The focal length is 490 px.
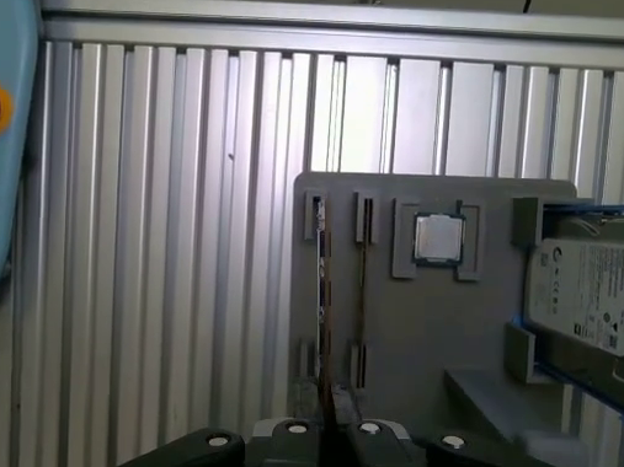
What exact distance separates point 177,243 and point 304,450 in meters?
0.285

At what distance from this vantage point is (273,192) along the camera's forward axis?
364mm

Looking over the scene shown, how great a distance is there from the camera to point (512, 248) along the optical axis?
0.362 metres

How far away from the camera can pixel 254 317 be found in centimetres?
36.7

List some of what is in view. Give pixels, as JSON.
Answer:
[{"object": "ram", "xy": [323, 299]}]

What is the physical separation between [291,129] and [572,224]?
0.198 metres

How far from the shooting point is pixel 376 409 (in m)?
0.365

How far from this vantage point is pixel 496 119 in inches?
14.38

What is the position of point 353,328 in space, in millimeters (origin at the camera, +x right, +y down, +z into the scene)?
(31, 71, 362)

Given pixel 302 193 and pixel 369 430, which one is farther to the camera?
pixel 302 193

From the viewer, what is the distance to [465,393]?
1.043 feet

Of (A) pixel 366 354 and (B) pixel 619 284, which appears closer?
(B) pixel 619 284

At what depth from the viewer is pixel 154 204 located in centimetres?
36.2

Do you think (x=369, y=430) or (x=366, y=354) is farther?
(x=366, y=354)

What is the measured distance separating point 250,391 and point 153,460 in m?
0.286

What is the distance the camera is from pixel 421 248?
1.150 feet

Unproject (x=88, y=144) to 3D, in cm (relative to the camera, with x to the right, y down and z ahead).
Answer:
(-17.0, -6.8, 36.0)

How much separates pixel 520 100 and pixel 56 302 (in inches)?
15.03
